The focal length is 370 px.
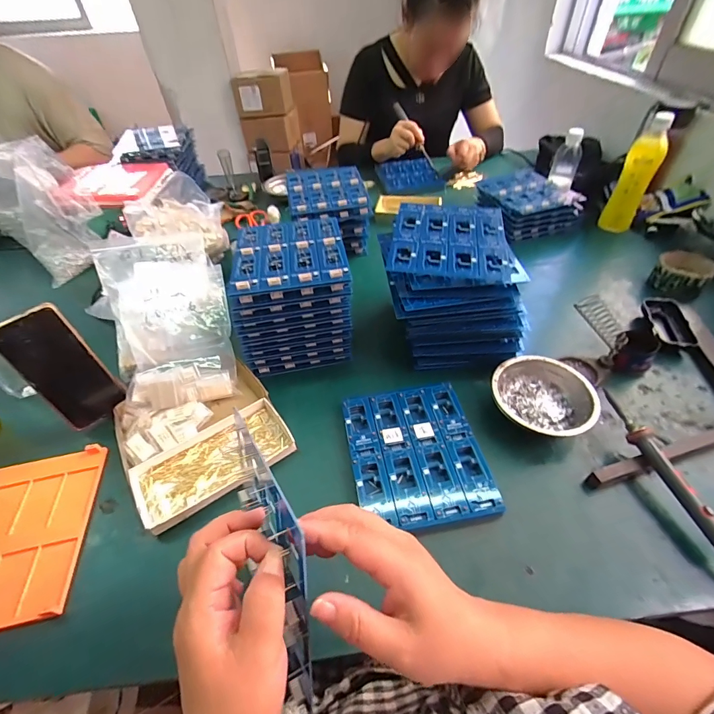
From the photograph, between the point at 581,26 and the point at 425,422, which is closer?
the point at 425,422

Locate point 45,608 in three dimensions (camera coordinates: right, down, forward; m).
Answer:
(-0.312, 0.252, 0.369)

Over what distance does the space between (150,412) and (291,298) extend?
10.03 inches

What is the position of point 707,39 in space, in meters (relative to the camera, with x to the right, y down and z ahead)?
(0.661, -0.598, 0.694)

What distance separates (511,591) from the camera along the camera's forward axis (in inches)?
14.65

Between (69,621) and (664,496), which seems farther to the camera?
(664,496)

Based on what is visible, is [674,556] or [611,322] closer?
[674,556]

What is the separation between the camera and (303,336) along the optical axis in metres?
0.553

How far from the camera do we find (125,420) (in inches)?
19.93

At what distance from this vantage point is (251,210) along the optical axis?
0.933 metres

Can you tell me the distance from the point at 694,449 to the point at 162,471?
648mm

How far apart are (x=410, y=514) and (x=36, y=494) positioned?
1.517 feet

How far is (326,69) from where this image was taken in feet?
7.592

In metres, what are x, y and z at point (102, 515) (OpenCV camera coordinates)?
(-0.305, 0.190, 0.440)

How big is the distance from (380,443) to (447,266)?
0.250 m

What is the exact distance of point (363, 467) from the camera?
45.6 cm

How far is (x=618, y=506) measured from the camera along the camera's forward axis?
414mm

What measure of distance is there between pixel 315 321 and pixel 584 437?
38.7 cm

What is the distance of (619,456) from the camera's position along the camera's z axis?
44.6cm

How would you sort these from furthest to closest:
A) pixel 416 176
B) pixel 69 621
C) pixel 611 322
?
pixel 416 176
pixel 611 322
pixel 69 621

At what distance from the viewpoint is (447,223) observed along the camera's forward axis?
55.8cm

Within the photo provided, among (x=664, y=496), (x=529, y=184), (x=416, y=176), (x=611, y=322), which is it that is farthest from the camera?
(x=416, y=176)

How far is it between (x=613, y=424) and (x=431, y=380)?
23.9cm
